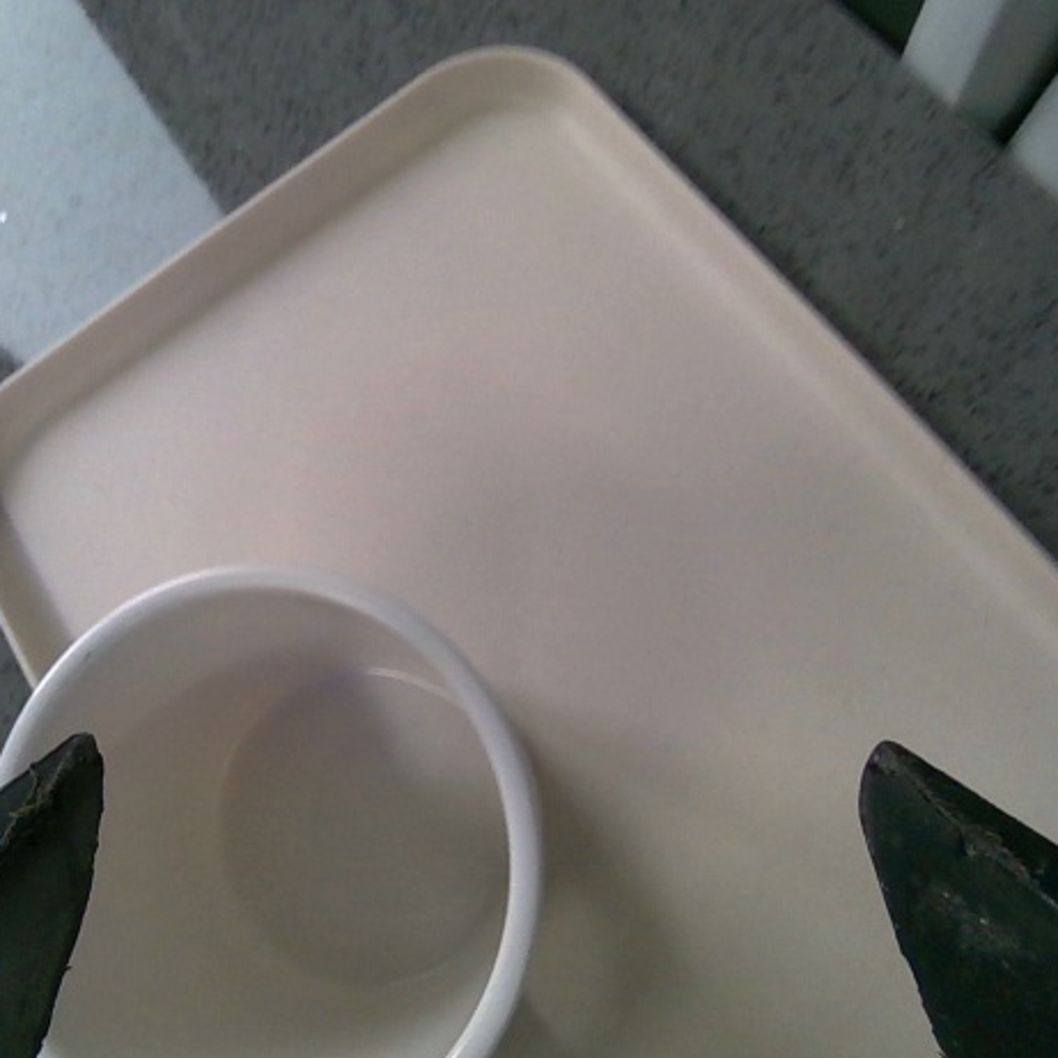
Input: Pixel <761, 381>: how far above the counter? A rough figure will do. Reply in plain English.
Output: Pixel <761, 381> is 0.00 metres above the counter.
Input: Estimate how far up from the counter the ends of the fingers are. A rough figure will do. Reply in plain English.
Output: The tool tip's height over the counter is 0.13 metres.
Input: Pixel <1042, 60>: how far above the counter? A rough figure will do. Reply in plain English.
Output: Pixel <1042, 60> is 0.02 metres above the counter.
